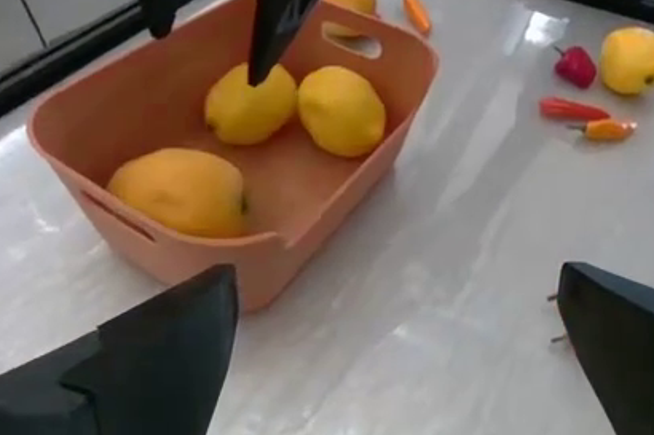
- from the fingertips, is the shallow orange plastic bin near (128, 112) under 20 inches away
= Yes
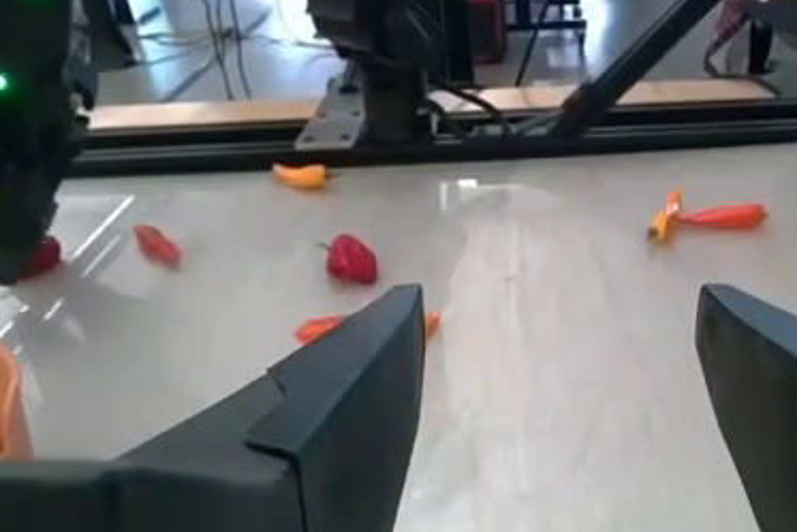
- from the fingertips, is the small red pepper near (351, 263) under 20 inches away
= Yes
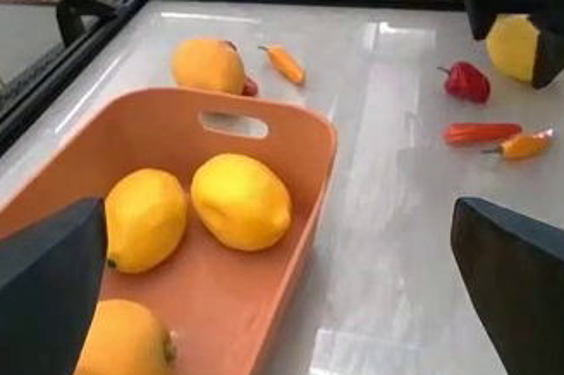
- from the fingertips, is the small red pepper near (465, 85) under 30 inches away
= Yes
